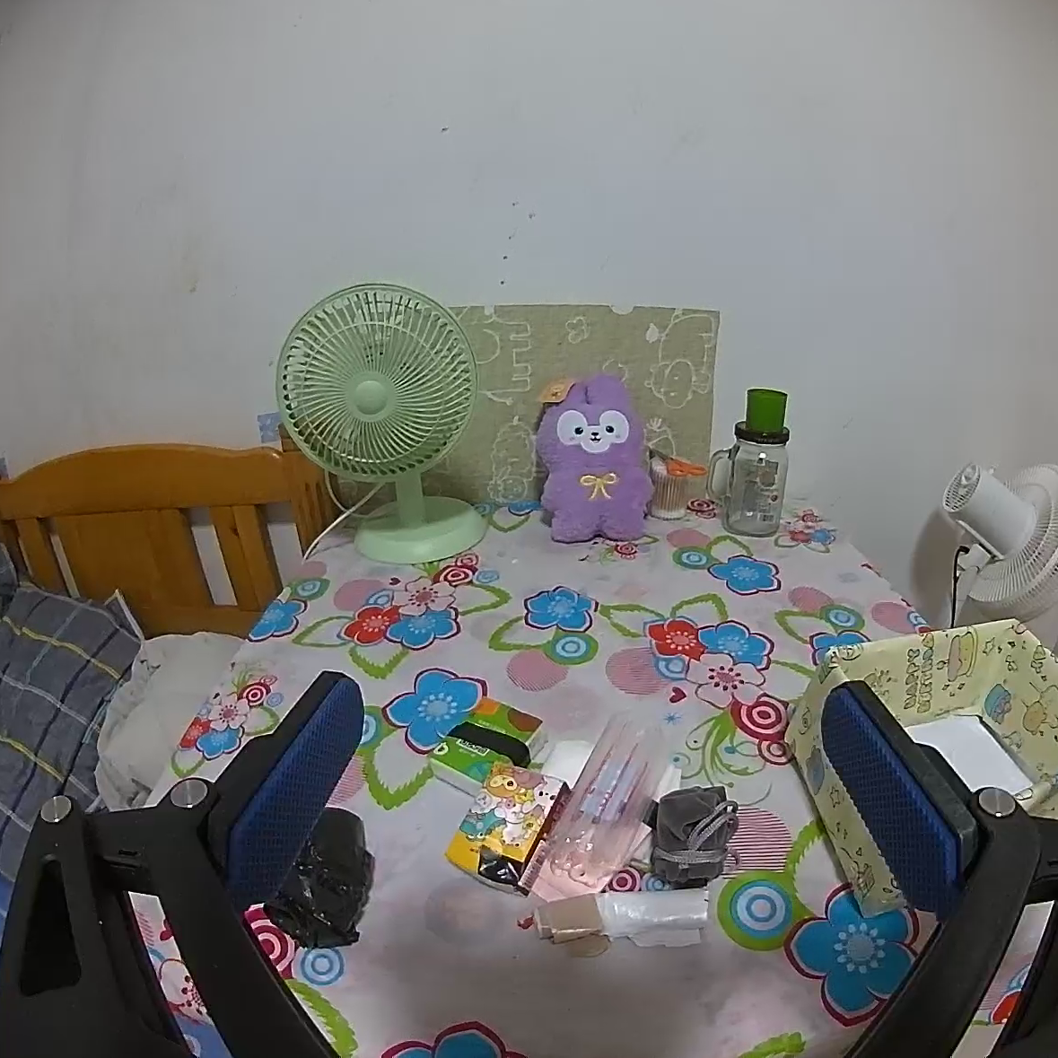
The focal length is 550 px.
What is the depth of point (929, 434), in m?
0.826
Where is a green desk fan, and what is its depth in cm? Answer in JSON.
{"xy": [377, 367], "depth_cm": 49.9}
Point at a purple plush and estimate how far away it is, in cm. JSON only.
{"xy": [591, 436], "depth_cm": 68.8}
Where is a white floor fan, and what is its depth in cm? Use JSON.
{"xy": [1030, 520], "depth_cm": 68.7}
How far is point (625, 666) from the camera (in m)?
0.467
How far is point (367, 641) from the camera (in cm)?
48.7
